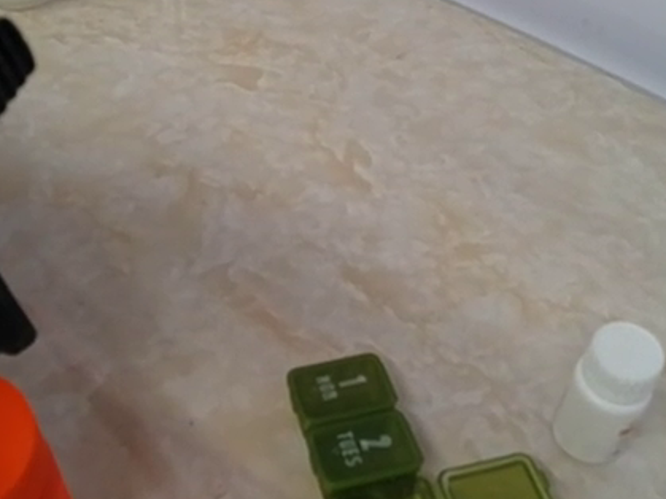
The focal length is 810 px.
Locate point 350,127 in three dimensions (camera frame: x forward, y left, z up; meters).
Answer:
(0.494, -0.011, 0.074)

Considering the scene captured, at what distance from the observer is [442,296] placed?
0.395 metres

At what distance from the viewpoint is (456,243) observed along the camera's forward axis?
1.387 feet

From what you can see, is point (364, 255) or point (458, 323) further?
point (364, 255)

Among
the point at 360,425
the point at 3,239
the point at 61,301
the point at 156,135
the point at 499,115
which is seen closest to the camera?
the point at 360,425

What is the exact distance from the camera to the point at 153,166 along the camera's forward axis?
45.9 cm

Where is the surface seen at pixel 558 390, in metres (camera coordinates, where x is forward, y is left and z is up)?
(0.356, -0.102, -0.063)

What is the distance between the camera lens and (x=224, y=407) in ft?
1.121

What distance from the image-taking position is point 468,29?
0.593 m

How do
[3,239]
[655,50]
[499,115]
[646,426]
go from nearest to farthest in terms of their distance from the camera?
[646,426] < [3,239] < [499,115] < [655,50]

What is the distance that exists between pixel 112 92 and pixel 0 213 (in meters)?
0.127

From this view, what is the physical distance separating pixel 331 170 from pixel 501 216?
0.325 feet

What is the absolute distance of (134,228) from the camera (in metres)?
0.421

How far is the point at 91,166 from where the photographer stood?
0.457 metres

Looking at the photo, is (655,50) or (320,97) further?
(655,50)

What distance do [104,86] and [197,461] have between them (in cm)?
29.3

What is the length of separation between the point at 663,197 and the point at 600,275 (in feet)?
0.285

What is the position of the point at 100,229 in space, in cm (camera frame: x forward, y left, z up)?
(41.9, 12.3, 1.1)

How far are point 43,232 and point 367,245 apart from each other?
6.75 inches

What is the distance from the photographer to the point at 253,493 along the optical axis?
0.312m

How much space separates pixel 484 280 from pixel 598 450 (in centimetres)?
11.2

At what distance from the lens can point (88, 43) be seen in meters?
0.559

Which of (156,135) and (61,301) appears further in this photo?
(156,135)
